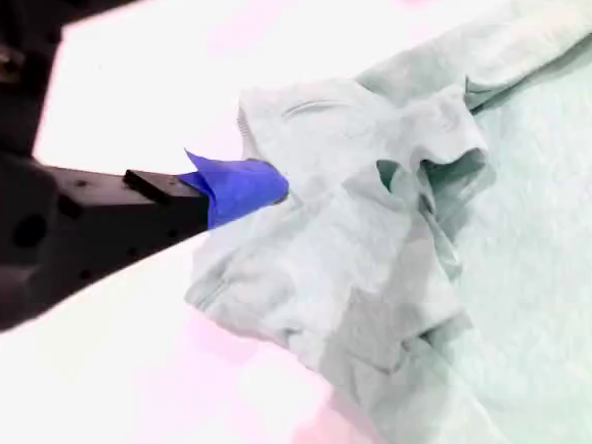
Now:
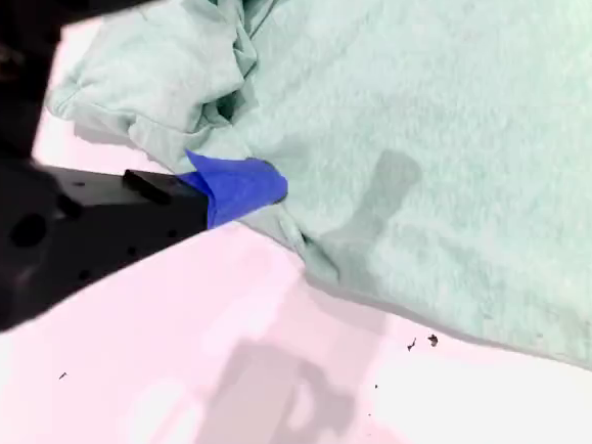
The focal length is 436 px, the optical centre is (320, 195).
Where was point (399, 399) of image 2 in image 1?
out of view
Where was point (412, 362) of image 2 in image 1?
out of view
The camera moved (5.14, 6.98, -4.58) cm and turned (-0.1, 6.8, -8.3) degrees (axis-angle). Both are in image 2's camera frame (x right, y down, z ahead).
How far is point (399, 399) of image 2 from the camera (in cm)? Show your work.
Match in image 1: out of view, so can't triangulate
Depth by eye ≈ 11.9 cm
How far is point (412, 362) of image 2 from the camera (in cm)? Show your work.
Match in image 1: out of view, so can't triangulate
Depth by eye ≈ 12.0 cm
